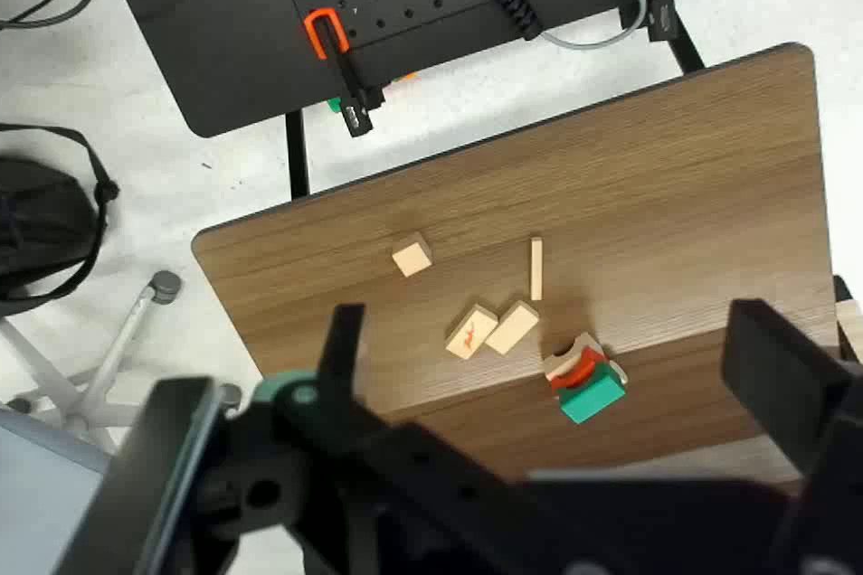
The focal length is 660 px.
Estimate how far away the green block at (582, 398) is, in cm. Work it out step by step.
Actual size ~ 6.9 cm
Edges: (564, 411), (617, 375)
Apparent size = sqrt((617 - 564)**2 + (411 - 375)**2) = 64 px
Depth = focal length * actual size / apparent size = 660 * 6.9 / 64 = 71.2 cm
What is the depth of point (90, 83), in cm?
135.3
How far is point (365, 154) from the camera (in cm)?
140.4
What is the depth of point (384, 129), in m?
1.378
